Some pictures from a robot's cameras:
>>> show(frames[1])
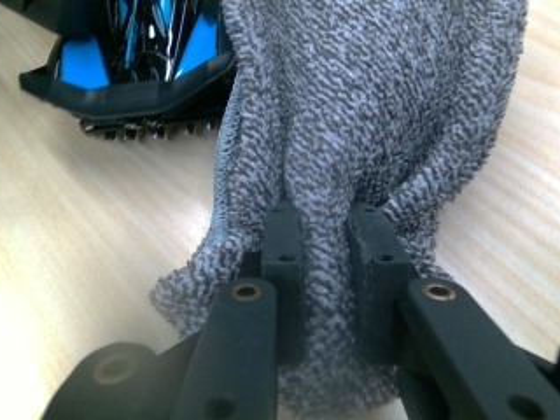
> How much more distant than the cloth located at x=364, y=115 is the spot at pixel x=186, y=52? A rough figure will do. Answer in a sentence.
Taking the cloth located at x=364, y=115 as the reference, the spot at pixel x=186, y=52 is farther away by 40 mm.
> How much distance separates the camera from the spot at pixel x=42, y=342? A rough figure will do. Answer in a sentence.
The z-distance from the camera to the spot at pixel x=42, y=342 is 116 mm.
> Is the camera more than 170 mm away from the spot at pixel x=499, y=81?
No
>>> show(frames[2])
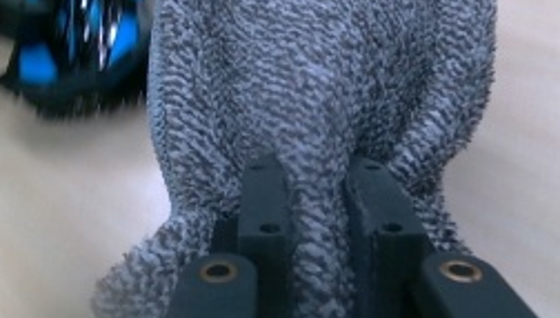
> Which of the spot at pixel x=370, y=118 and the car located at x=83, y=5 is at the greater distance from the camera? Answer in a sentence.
Of the two, the spot at pixel x=370, y=118 and the car located at x=83, y=5, the farther is the car located at x=83, y=5.
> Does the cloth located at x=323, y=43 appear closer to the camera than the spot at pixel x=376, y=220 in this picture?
No
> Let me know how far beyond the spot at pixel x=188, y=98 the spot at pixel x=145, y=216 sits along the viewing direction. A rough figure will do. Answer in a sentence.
Along the optical axis, the spot at pixel x=145, y=216 lies beyond the spot at pixel x=188, y=98 by 96 mm.
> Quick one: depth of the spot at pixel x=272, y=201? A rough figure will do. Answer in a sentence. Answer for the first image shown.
The estimated depth of the spot at pixel x=272, y=201 from the camera is 89 mm.
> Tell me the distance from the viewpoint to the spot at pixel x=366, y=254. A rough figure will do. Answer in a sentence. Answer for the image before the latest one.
Measured from the camera, the spot at pixel x=366, y=254 is 72 mm away.
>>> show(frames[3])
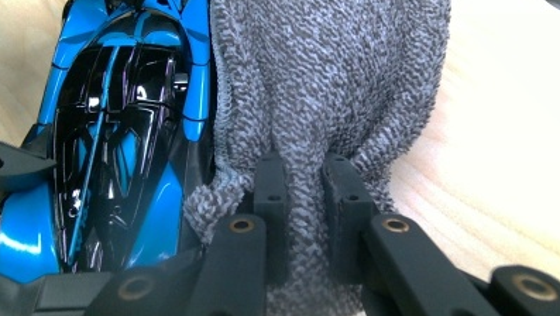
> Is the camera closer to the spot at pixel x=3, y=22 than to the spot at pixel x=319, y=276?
No
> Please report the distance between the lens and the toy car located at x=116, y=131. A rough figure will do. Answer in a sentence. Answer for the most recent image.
Measured from the camera, the toy car located at x=116, y=131 is 96 mm away.
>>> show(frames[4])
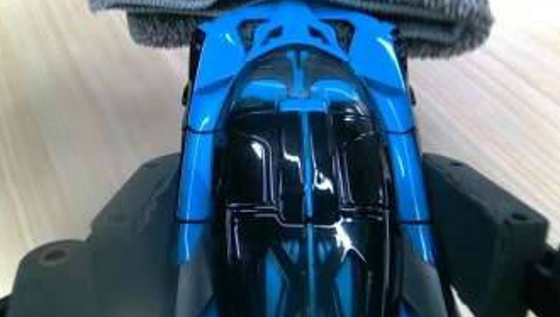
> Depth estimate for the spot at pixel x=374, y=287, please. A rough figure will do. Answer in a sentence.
From the lens, the spot at pixel x=374, y=287 is about 74 mm away.
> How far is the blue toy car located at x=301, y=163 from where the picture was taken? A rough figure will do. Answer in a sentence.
From the lens, the blue toy car located at x=301, y=163 is about 77 mm away.
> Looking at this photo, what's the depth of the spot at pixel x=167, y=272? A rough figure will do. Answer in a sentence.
The camera sees the spot at pixel x=167, y=272 at a depth of 75 mm.
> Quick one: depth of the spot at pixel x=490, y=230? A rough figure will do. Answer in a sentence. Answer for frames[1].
Measured from the camera, the spot at pixel x=490, y=230 is 123 mm away.
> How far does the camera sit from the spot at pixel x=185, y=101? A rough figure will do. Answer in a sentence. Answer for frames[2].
In camera coordinates, the spot at pixel x=185, y=101 has a depth of 91 mm.
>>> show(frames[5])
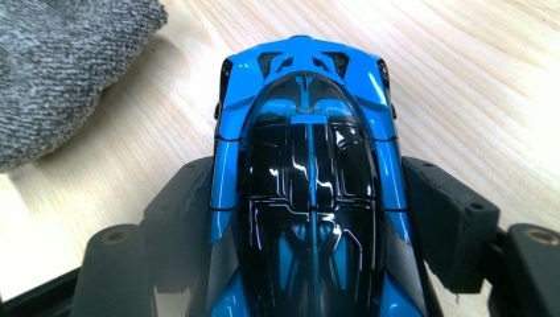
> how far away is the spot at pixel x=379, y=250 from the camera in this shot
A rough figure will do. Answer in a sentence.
The range from the camera to the spot at pixel x=379, y=250 is 74 mm.
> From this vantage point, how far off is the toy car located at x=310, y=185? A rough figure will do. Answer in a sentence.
The range from the camera to the toy car located at x=310, y=185 is 76 mm.
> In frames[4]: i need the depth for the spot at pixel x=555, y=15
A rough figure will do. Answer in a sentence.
The estimated depth of the spot at pixel x=555, y=15 from the camera is 252 mm.
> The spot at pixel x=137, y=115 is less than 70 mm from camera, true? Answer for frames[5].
No
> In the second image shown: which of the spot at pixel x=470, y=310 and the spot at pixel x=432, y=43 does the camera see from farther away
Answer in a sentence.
As for the spot at pixel x=470, y=310 and the spot at pixel x=432, y=43, the farther away is the spot at pixel x=432, y=43.
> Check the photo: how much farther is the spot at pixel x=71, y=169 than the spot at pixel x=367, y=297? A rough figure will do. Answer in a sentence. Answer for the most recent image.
Seen from the camera, the spot at pixel x=71, y=169 lies further off than the spot at pixel x=367, y=297 by about 60 mm.
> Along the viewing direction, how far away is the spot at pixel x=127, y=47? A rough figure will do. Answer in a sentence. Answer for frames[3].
The spot at pixel x=127, y=47 has a depth from the camera of 107 mm.
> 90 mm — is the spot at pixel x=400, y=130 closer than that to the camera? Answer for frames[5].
No
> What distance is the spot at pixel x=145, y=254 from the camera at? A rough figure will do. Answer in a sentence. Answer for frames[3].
Looking through the camera, the spot at pixel x=145, y=254 is about 84 mm away.
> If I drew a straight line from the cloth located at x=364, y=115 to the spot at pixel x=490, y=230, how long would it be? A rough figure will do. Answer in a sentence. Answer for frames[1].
From the cloth located at x=364, y=115 to the spot at pixel x=490, y=230 it is 68 mm.
